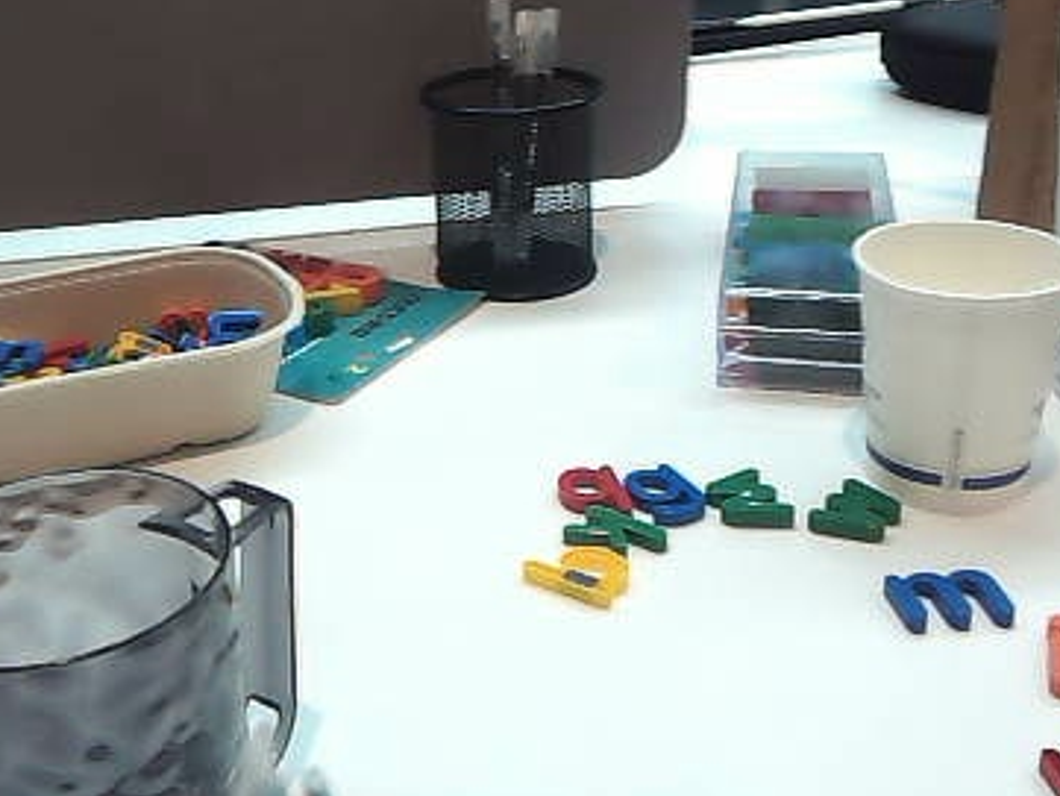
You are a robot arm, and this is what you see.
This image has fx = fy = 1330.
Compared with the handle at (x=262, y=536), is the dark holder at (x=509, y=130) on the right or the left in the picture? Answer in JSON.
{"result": "right"}
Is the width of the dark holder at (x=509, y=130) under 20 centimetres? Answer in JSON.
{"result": true}
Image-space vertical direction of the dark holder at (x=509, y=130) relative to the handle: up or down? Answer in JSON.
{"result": "up"}
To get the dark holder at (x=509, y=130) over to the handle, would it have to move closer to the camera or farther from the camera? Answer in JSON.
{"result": "closer"}
